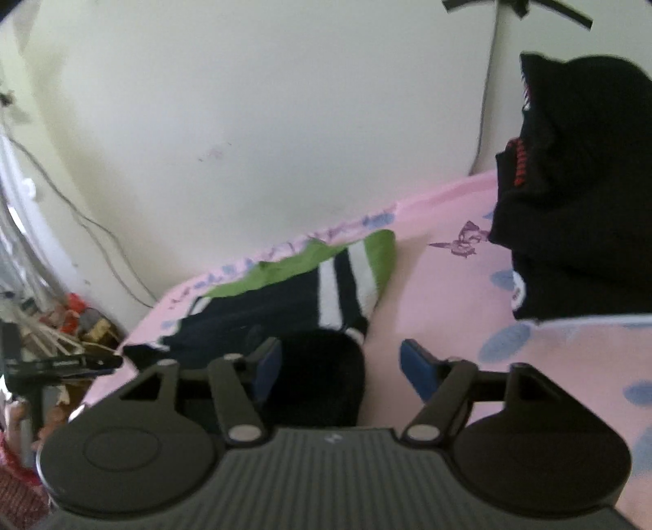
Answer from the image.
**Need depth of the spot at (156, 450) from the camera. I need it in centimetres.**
about 4.6 cm

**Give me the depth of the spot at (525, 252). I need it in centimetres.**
about 16.9 cm

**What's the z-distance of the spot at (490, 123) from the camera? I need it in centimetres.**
about 32.6 cm

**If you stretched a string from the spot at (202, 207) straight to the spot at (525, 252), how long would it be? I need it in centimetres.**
about 55.2 cm

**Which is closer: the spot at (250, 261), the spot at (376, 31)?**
the spot at (376, 31)

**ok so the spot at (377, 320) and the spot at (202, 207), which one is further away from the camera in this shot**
the spot at (202, 207)

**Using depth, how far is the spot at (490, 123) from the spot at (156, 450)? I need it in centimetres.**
about 42.9 cm

